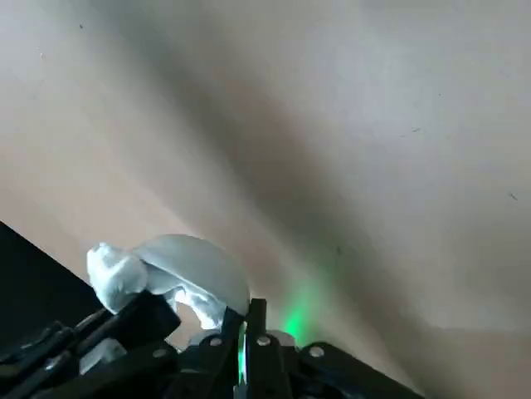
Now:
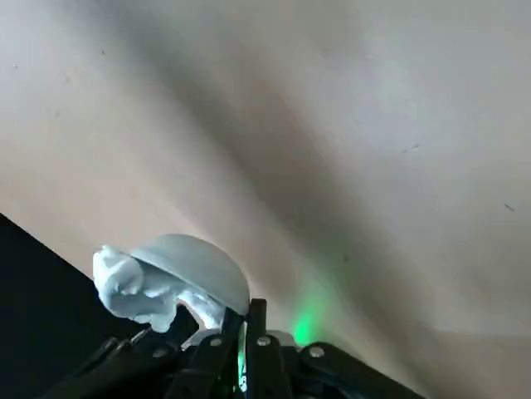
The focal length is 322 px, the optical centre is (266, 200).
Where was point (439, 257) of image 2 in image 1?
[435, 251]
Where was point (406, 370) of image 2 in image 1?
[397, 368]
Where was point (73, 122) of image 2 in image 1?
[48, 107]
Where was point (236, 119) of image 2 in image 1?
[222, 103]
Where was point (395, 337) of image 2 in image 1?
[387, 335]
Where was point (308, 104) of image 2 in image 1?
[300, 86]
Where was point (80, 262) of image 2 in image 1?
[60, 258]
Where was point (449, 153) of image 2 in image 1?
[449, 139]
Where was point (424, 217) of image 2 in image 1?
[421, 209]
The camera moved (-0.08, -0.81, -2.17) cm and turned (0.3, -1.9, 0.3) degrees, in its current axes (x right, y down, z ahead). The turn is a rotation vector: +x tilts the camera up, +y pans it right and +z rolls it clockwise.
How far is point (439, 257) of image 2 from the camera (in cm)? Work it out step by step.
Same point in image 1: (435, 251)
Lens distortion: small
Without the rotation = (435, 251) rotated by (-0.3, 1.9, -0.3) degrees = (449, 253)
Parallax in x = 449 - 439 = 10 px
Pixels from centre = 449 - 266 = 183 px
Depth = (focal length * move right - pixels from centre * move ahead) / parallax = (322 * (-0.08) - 183 * (-2.17)) / 10 = (-25.76 - (-397.11)) / 10 = 371.35 / 10 = 37.1 cm
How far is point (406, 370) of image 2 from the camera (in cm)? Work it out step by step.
Same point in image 1: (397, 368)
Lens distortion: small
Without the rotation = (397, 368) rotated by (-0.3, 1.9, -0.3) degrees = (411, 372)
Parallax in x = 411 - 406 = 5 px, too small to triangulate
Depth ≈ 59.8 cm
